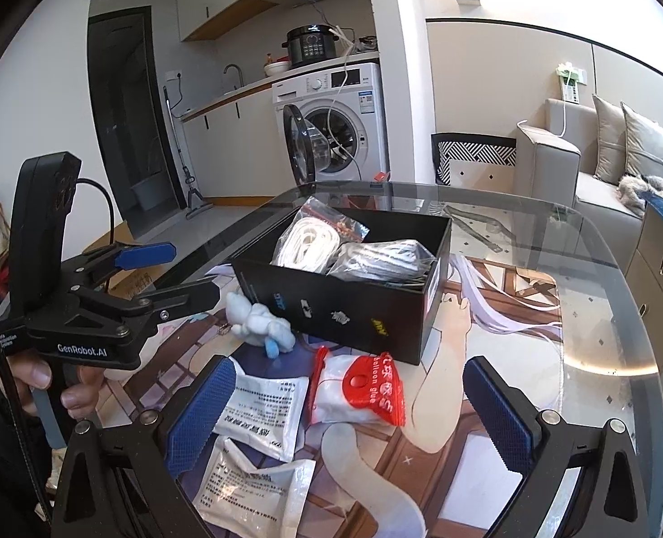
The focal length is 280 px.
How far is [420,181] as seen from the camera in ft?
4.36

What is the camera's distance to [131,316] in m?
0.11

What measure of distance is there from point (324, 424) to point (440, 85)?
178.6 cm

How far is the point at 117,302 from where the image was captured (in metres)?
0.11

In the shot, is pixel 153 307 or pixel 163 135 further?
pixel 163 135

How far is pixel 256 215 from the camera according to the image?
563mm

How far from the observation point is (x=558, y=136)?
3.018ft

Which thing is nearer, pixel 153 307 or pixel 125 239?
pixel 153 307

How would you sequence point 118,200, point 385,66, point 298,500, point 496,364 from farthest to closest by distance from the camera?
point 118,200 > point 385,66 > point 496,364 > point 298,500

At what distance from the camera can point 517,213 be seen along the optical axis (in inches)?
17.96

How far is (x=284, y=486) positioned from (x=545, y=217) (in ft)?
1.93

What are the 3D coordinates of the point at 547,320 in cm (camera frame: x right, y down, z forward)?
(20.6, 4.7, 20.2)

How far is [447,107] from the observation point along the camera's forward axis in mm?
1365

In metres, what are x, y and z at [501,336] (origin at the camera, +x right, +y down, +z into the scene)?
(0.147, 0.058, 0.203)

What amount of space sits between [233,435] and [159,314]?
0.340ft

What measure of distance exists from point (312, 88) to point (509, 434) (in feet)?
4.82

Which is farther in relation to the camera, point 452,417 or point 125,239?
point 125,239

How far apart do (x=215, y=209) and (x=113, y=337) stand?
7.776ft

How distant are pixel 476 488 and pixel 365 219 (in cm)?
26.0

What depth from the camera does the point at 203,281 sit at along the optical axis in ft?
0.49

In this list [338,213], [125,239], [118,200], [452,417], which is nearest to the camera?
[452,417]

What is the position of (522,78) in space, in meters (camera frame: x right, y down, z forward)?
(1.040, -1.102, 0.991)

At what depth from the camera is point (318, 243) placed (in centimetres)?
26.7
